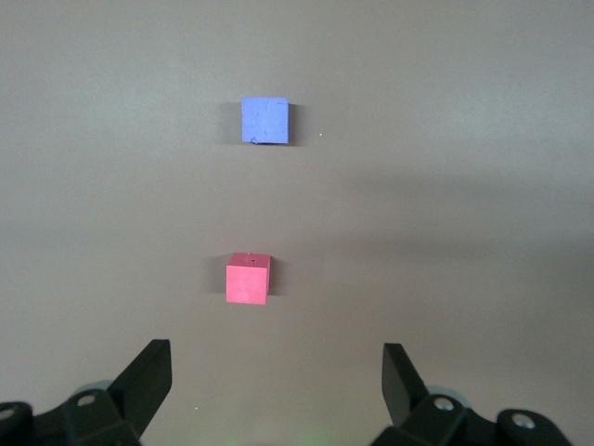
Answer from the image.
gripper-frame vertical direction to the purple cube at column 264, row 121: up
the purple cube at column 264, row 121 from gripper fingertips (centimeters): 38
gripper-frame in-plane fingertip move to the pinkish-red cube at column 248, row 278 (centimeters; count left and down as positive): (7, 5)
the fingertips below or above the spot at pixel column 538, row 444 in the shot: above
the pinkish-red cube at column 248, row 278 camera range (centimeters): 54
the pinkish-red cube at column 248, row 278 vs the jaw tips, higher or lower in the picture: higher
